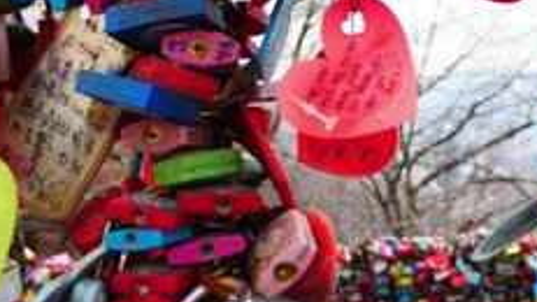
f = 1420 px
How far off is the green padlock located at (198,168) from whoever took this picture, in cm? 66.0 cm
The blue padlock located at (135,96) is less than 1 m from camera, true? yes
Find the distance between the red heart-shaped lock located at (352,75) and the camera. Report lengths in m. 0.633 m
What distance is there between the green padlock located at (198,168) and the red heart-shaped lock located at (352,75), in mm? 85 mm
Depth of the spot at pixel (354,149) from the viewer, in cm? 65.0 cm
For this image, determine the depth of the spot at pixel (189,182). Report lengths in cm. 66.4 cm
